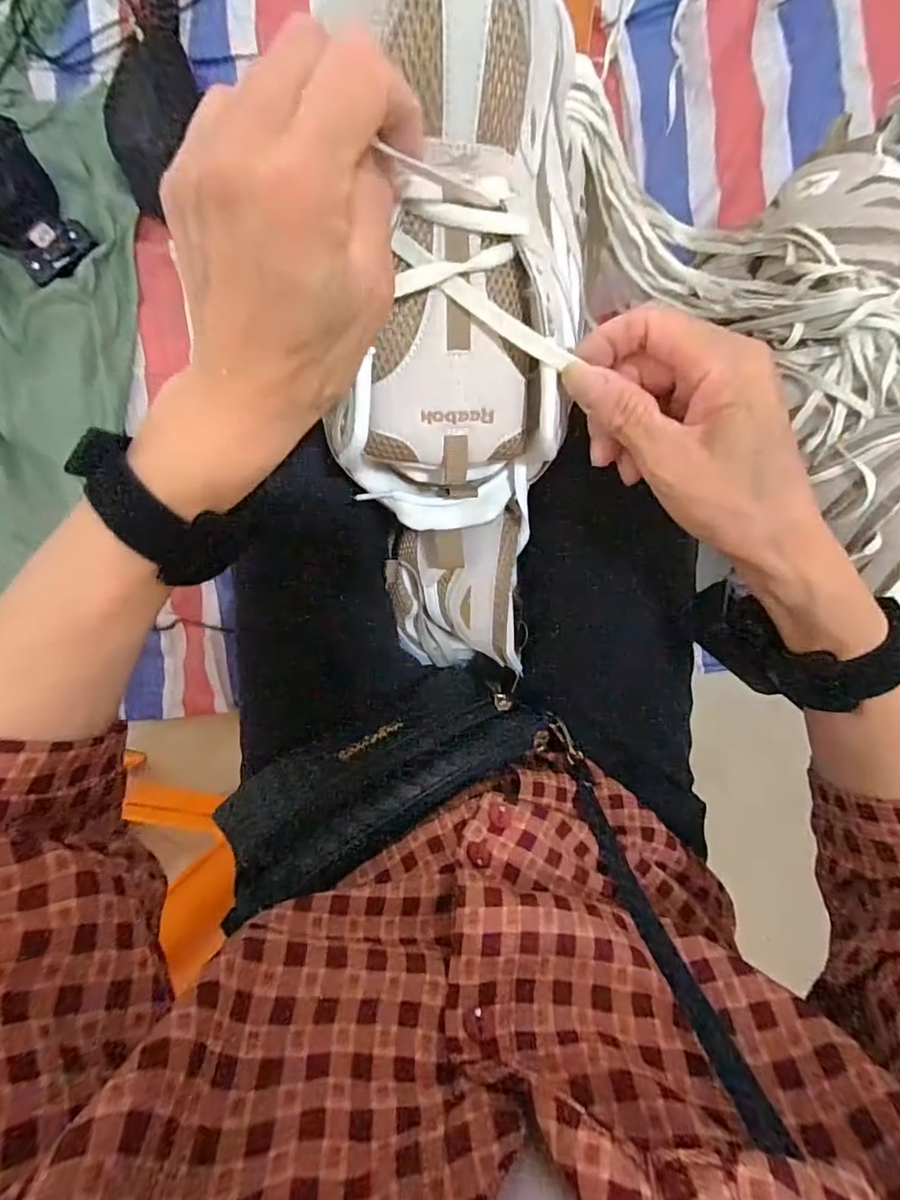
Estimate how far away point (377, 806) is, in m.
0.322
